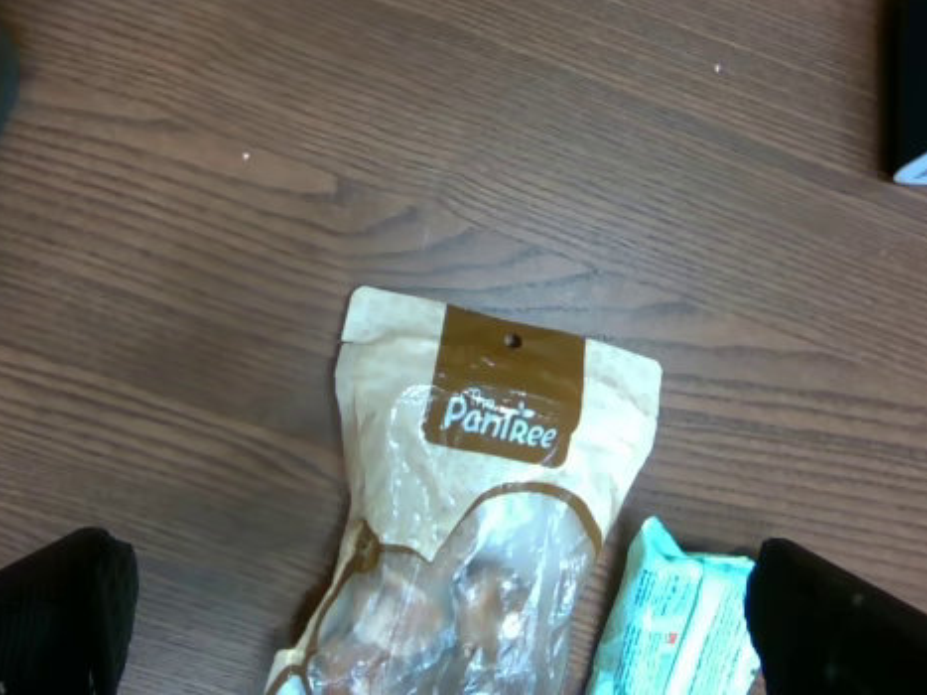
**Is the gripper to the right or left of the snack bag near 501,410 in the image?**
left

**Going by the photo, to move the teal packet near 677,652 to where the snack bag near 501,410 is, would you go right or left?**
left

**Moving forward 400 mm, would the gripper's fingertips go farther than the snack bag near 501,410? True or false?**
true

**Moving the snack bag near 501,410 toward the teal packet near 677,652: up or down, as seen in the picture?**
down

